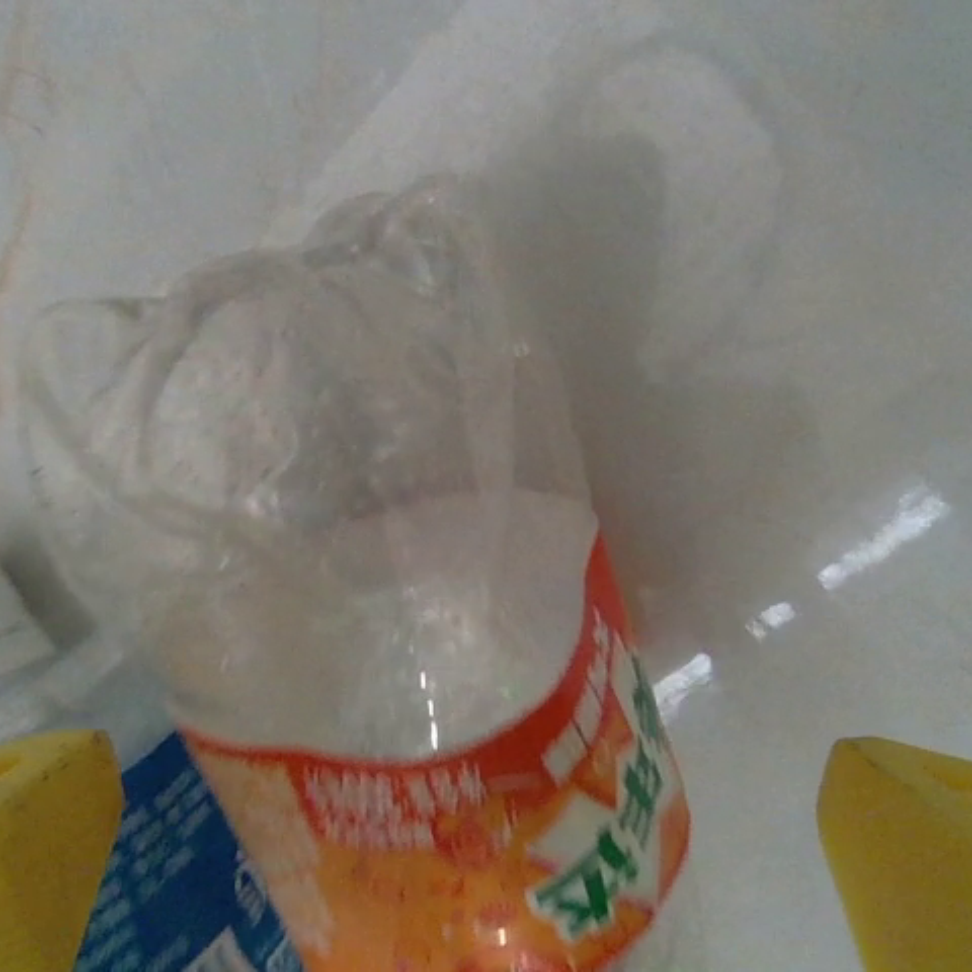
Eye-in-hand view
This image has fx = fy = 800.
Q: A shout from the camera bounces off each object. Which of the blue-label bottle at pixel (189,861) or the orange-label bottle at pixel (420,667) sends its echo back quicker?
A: The orange-label bottle
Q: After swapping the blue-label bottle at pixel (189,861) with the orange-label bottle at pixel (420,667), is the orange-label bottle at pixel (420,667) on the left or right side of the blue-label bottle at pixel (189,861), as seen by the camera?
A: Left
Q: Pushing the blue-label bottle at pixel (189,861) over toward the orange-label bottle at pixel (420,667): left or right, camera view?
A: Right
